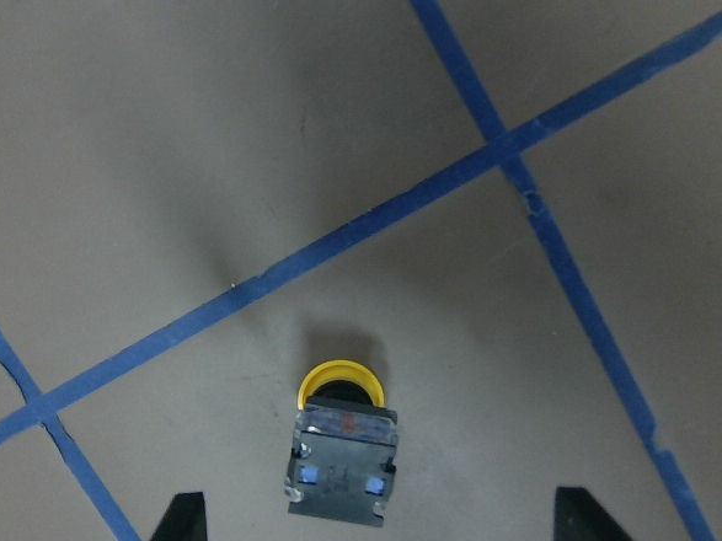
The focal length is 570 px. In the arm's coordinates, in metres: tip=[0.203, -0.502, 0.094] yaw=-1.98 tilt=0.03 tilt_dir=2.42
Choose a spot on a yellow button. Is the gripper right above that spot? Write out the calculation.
Yellow button: pixel (341, 459)
Going straight down, the gripper lands at: (369, 450)
Offset right in the image ≈ -0.010 m
Offset up in the image ≈ -0.004 m
Image right, in the arm's axes = (cos(yaw), sin(yaw)) = (cos(-1.98), sin(-1.98)) = (-0.398, -0.917)
Image up, in the arm's axes = (-sin(yaw), cos(yaw)) = (0.917, -0.398)
Move = offset right × image right + offset up × image up = -0.010 × (-0.398, -0.917) + (-0.004) × (0.917, -0.398) = (0.000, 0.011) m
Goal = tip + move = (0.203, -0.502) + (0.000, 0.011) = (0.203, -0.491) m
Distance to move = √(0.000² + 0.011²) = 0.011 m
Lined up (within 0.02 m)? 0.011 < 0.02, so yes
